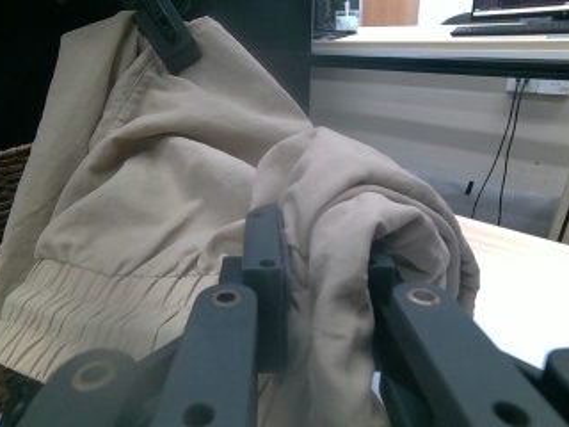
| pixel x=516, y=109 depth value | 127.7 cm |
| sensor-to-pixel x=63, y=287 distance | 19.4 cm |
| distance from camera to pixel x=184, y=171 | 21.3 cm |
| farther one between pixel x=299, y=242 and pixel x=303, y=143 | pixel x=303, y=143 |
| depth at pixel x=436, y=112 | 143.0 cm |
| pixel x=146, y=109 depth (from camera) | 22.9 cm |
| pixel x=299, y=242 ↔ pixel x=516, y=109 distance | 143.4 cm |
